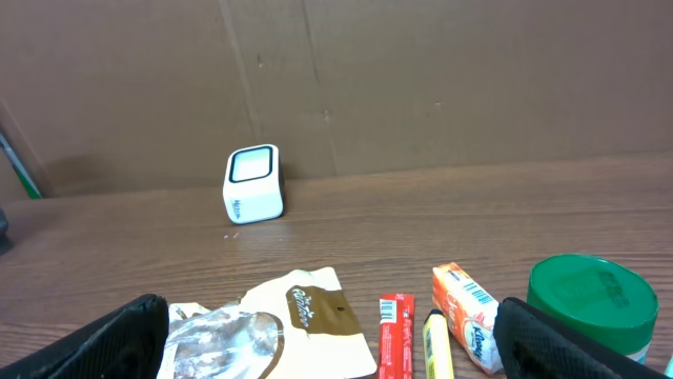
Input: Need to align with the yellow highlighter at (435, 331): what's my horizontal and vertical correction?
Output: Right 8.2 cm, then down 14.9 cm
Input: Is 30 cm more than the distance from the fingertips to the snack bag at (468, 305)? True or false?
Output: True
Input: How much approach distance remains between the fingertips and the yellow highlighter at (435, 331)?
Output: 13.2 cm
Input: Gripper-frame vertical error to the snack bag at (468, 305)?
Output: Down 11.9 cm
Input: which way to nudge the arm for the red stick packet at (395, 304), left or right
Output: Right
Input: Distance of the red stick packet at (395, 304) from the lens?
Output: 32.8 cm
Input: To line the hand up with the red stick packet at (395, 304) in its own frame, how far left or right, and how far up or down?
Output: Right 5.9 cm, then down 16.7 cm
